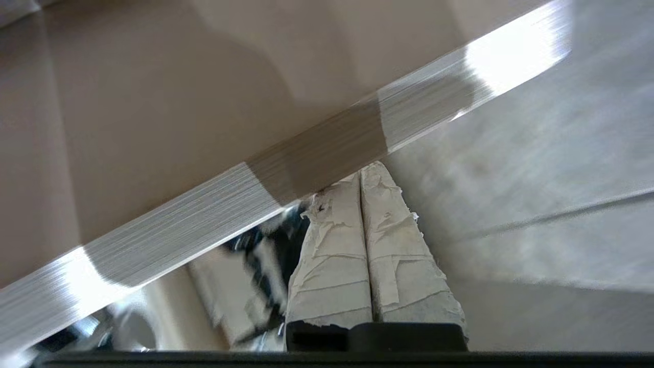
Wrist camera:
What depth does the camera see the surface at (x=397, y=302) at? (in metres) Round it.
0.07 metres
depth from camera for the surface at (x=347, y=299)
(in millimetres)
74 millimetres
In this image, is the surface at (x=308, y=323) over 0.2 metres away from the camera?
No
